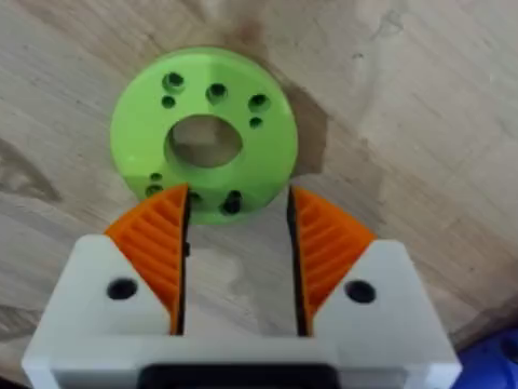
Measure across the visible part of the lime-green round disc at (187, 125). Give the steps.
Actual size: about 8.9 cm
Edges: (122, 96), (290, 171)
Size in pixels = sqrt((290 - 122)^2 + (171 - 96)^2) = 184 px
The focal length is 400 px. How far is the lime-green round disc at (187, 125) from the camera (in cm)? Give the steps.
Depth = focal length * actual size / size in pixels = 400 * 8.9 / 184 = 19.3 cm
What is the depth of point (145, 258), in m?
0.163
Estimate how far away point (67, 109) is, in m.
0.201
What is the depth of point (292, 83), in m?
0.196
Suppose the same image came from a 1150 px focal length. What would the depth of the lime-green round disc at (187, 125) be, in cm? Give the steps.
Depth = focal length * actual size / size in pixels = 1150 * 8.9 / 184 = 55.6 cm
